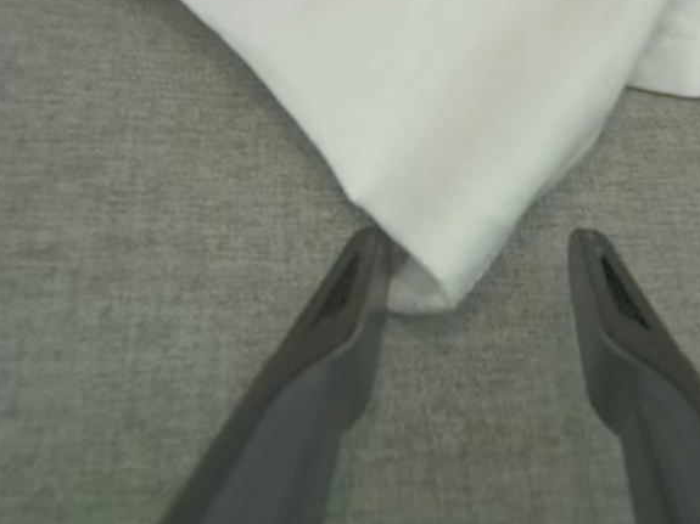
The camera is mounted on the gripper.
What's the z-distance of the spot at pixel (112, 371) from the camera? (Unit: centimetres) 10.0
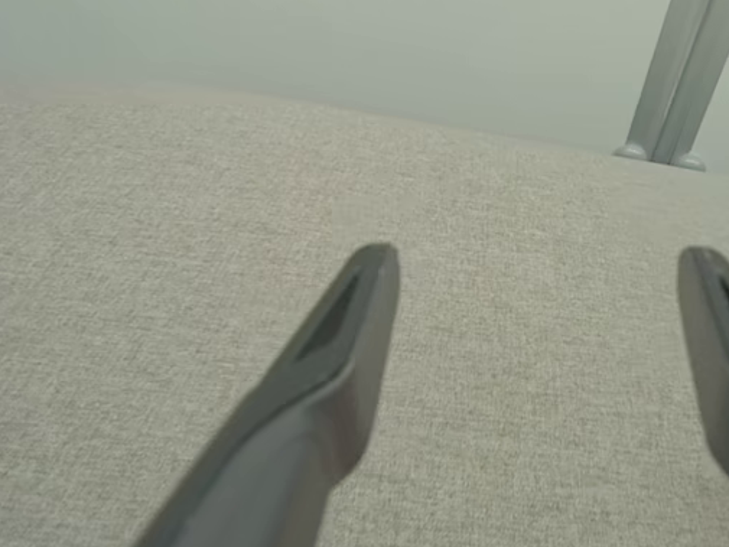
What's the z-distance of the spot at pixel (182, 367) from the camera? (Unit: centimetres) 26.4
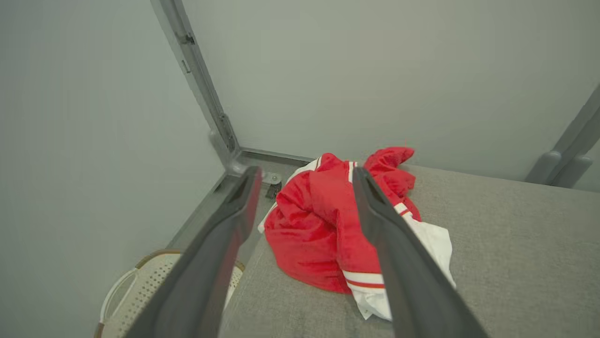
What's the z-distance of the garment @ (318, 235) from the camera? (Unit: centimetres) 27.2
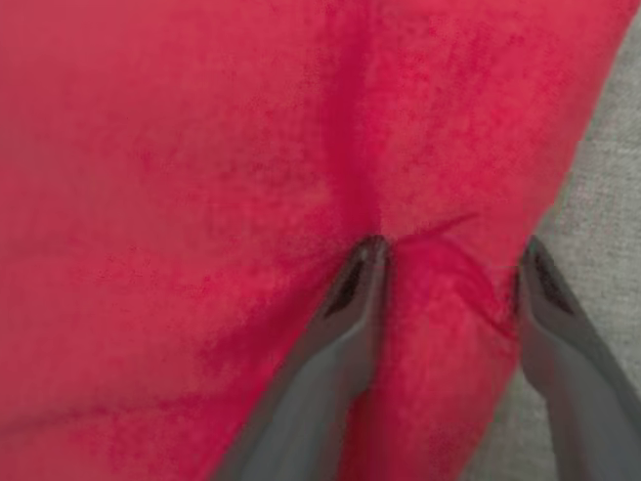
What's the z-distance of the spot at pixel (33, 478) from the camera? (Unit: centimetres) 12.6
